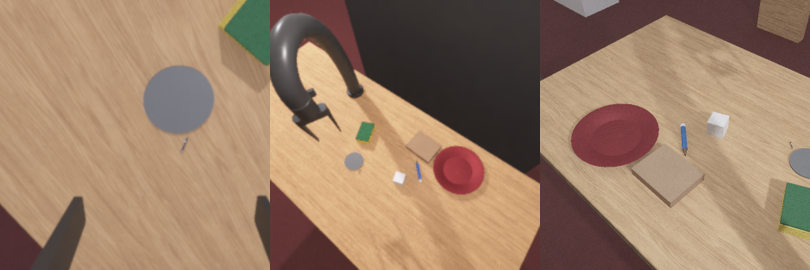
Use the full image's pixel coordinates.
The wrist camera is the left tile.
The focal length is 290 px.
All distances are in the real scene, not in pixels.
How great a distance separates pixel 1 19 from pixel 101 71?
0.378 ft

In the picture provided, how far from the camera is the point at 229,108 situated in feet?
1.158

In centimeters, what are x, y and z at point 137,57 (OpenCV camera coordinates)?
(0.3, -8.9, 33.2)

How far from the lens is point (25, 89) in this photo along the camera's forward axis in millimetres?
356

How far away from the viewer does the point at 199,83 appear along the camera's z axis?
338 mm

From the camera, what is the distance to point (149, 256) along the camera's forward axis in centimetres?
46.4

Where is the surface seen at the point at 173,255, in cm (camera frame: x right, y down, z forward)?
(6.1, 18.7, 46.2)

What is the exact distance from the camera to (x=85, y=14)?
1.036 feet

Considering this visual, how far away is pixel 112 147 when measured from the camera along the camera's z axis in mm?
384

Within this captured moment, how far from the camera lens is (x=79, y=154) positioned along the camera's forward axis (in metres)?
0.390

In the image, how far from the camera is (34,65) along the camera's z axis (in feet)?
1.126

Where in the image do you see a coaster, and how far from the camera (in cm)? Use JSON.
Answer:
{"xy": [178, 99], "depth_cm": 34.7}
